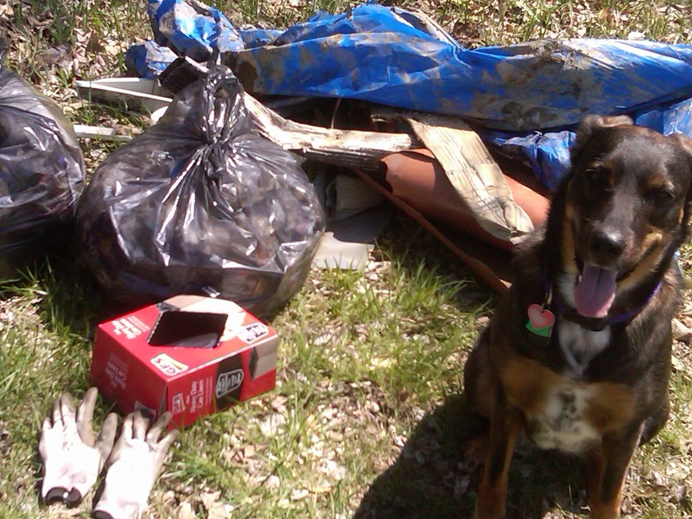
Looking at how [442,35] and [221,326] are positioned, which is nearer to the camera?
[221,326]

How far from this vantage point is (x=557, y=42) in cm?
424

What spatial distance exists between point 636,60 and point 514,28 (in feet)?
4.59

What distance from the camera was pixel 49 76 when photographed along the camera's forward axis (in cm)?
455

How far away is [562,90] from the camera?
4200 millimetres

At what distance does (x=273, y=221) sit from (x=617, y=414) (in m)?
1.37

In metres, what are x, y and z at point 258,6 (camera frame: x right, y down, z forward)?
(-0.45, -1.31, 5.12)

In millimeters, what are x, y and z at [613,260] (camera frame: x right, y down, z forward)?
(647, 3, 2423)

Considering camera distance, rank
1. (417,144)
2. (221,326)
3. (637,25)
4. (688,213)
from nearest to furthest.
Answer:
(688,213) → (221,326) → (417,144) → (637,25)

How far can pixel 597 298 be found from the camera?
255 cm

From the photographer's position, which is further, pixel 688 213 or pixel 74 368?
pixel 74 368

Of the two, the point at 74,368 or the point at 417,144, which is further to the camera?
the point at 417,144

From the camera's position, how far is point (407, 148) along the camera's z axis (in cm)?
405

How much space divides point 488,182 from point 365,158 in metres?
0.51

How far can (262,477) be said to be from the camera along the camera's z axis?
302 centimetres

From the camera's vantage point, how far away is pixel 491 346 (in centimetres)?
288

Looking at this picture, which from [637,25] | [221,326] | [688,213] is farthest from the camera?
[637,25]

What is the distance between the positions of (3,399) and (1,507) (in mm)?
429

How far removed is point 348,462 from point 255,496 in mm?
335

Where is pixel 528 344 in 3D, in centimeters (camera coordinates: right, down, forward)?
(50, 23, 270)

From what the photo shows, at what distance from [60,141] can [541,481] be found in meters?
2.01

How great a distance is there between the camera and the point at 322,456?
314cm

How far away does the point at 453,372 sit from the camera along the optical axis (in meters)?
3.50
